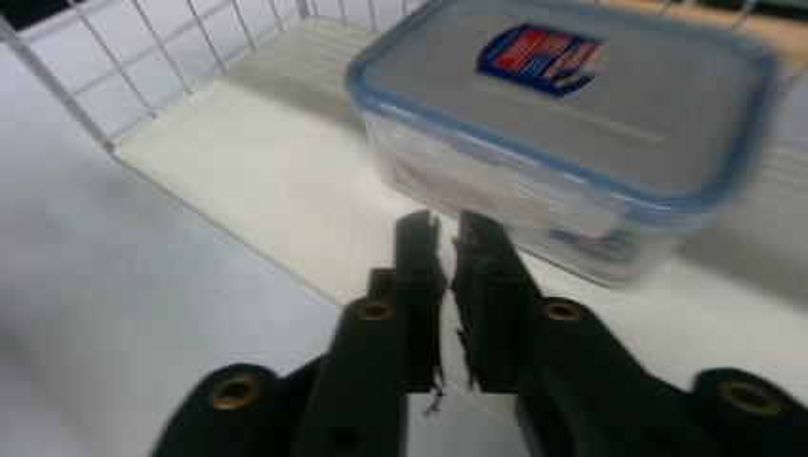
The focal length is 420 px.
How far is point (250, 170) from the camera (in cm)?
19.6
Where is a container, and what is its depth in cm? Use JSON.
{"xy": [574, 124], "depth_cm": 11.7}
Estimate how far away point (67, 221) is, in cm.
20.6
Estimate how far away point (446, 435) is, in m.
0.131
